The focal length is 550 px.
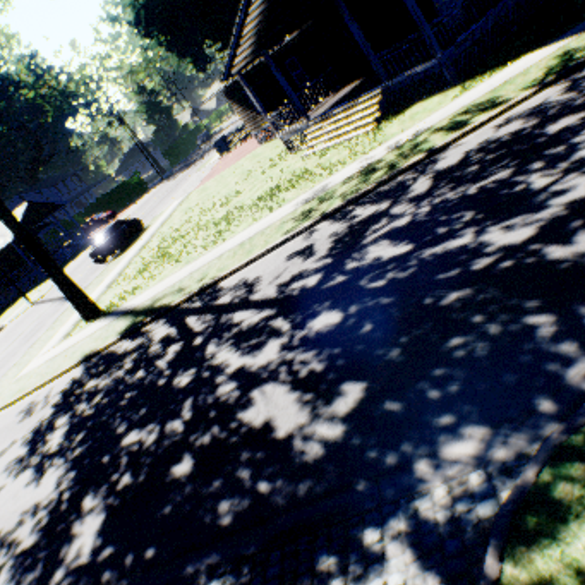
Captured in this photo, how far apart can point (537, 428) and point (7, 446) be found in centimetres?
1320

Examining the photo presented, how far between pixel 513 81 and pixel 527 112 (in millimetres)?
2508

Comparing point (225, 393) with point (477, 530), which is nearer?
point (477, 530)

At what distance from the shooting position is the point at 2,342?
31146 mm

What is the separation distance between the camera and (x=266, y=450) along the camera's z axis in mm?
7140

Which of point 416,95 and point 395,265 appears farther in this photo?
point 416,95

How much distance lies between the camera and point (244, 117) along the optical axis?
3477 centimetres

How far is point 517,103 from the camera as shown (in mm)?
12070

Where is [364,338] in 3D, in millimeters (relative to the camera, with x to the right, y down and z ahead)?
(1017, 611, 7882)

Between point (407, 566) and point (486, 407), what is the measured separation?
168cm

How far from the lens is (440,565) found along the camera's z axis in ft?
14.7

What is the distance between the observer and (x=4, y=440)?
14.7m

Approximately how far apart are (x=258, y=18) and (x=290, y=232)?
36.7 ft

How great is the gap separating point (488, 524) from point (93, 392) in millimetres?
10994

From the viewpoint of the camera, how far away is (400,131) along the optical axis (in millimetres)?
16479

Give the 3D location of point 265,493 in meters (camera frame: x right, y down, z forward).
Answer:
(-0.31, 2.23, 6.48)

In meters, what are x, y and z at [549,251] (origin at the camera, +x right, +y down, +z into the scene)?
(3.23, -0.55, 6.92)

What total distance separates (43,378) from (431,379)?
14.5 m

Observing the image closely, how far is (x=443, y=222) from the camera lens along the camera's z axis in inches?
371

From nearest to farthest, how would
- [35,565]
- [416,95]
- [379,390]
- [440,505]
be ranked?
[440,505] → [379,390] → [35,565] → [416,95]

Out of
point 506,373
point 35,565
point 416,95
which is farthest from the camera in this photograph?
point 416,95

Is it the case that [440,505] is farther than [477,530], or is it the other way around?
[440,505]

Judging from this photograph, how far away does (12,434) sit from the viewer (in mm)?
14646
